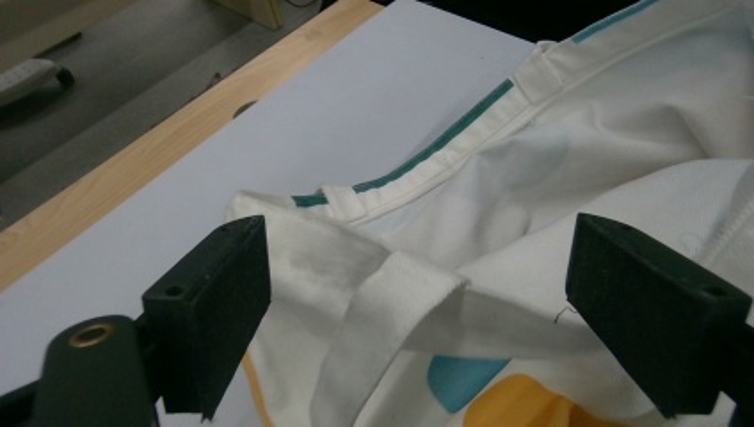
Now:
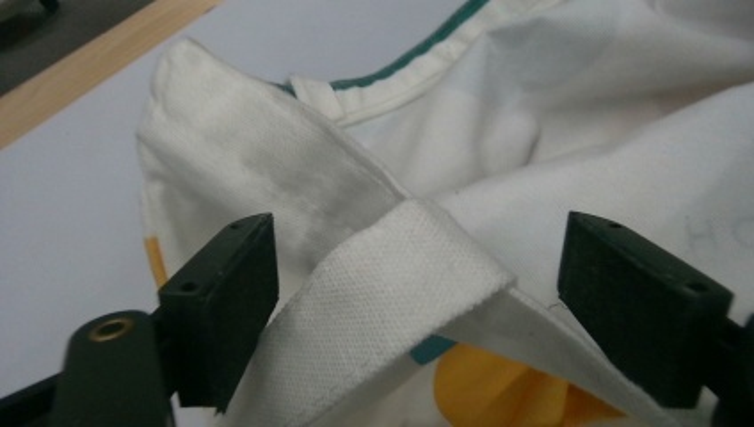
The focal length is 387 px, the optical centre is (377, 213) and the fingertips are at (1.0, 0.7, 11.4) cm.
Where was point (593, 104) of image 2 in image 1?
[566, 194]
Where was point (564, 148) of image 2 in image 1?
[552, 219]
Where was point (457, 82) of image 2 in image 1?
[459, 191]
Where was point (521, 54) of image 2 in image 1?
[505, 164]
